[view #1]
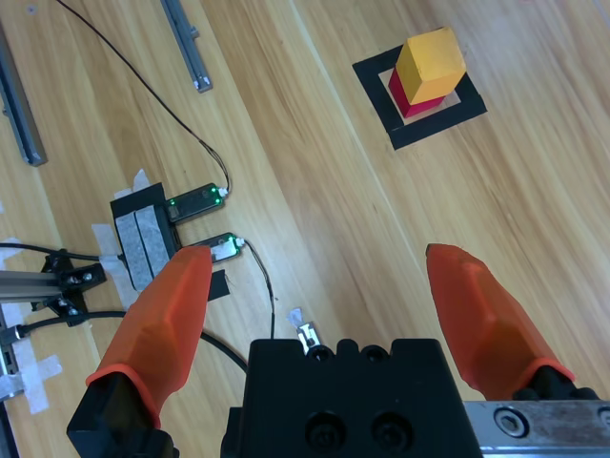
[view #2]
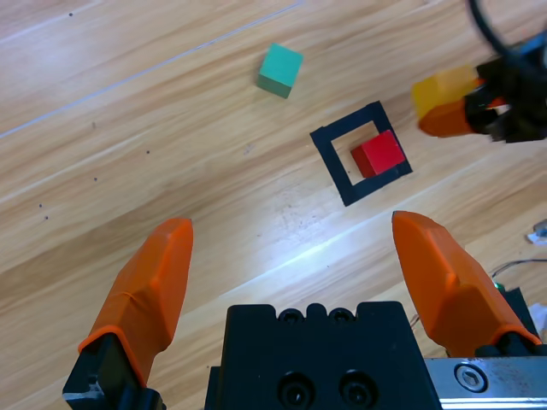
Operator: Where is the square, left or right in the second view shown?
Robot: right
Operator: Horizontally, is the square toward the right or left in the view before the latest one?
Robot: right
